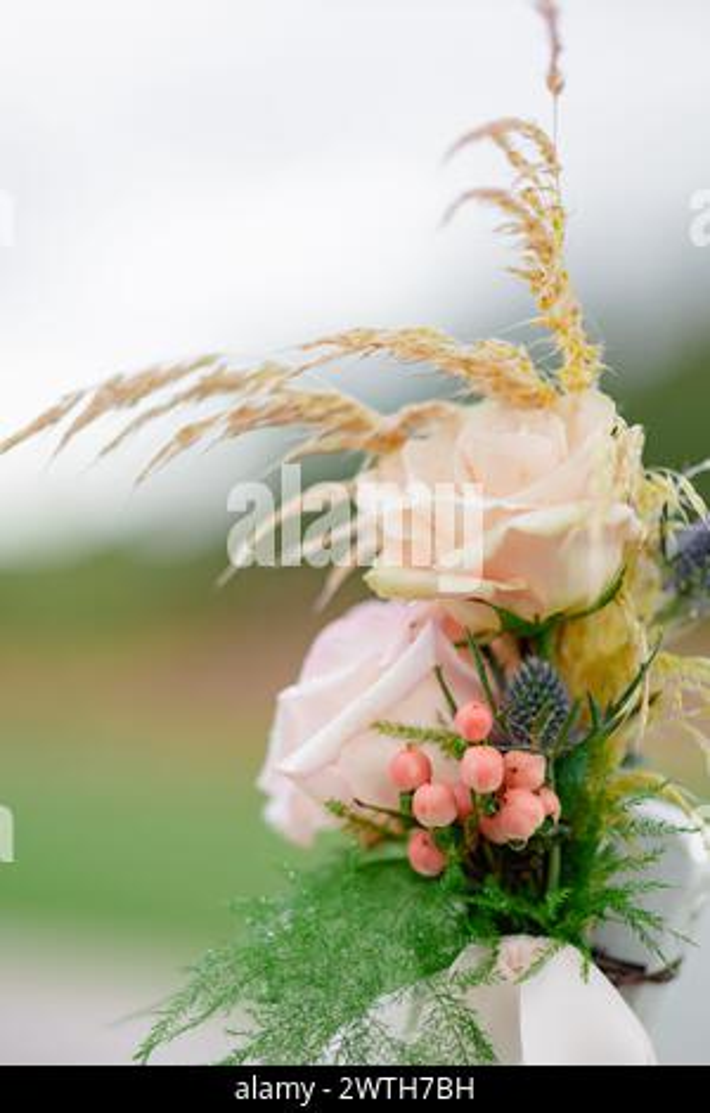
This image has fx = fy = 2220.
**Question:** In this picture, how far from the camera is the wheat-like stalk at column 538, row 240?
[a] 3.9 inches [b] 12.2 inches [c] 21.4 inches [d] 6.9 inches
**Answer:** c

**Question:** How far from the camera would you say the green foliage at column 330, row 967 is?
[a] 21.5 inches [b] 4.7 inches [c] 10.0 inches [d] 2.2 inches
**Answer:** a

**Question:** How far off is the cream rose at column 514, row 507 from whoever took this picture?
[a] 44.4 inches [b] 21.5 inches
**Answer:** b

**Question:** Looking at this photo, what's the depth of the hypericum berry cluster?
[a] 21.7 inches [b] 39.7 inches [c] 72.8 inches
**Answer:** a

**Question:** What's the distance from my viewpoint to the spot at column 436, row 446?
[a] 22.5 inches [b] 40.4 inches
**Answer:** a

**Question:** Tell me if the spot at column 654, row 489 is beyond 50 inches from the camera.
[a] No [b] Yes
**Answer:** a

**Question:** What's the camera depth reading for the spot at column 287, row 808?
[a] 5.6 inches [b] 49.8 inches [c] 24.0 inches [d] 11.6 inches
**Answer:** c

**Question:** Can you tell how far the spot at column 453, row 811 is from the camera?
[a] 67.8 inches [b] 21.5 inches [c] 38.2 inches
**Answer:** b

